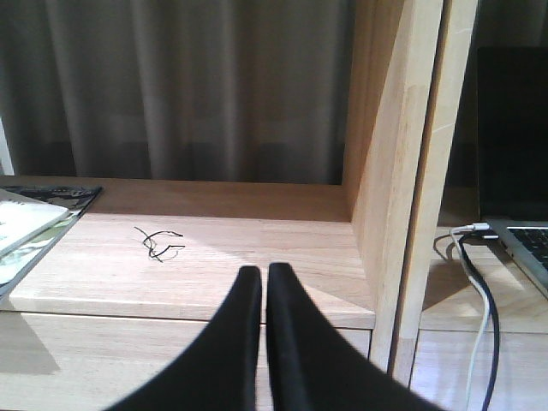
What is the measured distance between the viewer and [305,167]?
700 mm

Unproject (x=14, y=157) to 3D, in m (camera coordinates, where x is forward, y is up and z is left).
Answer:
(0.726, 0.052, 0.420)

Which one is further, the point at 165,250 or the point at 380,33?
the point at 165,250

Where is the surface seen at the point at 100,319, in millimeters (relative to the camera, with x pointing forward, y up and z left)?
(391, -120, 148)

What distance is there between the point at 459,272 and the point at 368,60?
0.242 m

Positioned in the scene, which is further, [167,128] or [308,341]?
[167,128]

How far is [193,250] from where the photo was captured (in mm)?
475

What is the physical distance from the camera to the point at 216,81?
2.219ft

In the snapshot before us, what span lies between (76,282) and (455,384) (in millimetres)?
371

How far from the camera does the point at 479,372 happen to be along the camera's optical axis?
392 mm

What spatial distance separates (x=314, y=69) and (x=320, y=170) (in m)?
0.160

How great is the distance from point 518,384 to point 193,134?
1.790 ft

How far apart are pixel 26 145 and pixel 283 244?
1.652ft

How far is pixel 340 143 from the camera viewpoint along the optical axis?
0.684 metres

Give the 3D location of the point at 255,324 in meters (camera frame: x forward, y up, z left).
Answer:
(0.086, -0.027, 0.001)

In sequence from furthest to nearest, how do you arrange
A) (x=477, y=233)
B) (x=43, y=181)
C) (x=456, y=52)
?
(x=43, y=181), (x=477, y=233), (x=456, y=52)

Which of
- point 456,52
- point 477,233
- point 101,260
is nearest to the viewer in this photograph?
point 456,52

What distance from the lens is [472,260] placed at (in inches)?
18.25

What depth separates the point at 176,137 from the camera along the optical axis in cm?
71.4

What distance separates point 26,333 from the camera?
0.402 metres

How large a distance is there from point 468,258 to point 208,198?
34.1 cm

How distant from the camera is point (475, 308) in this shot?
1.274ft

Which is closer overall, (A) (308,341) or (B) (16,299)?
(A) (308,341)
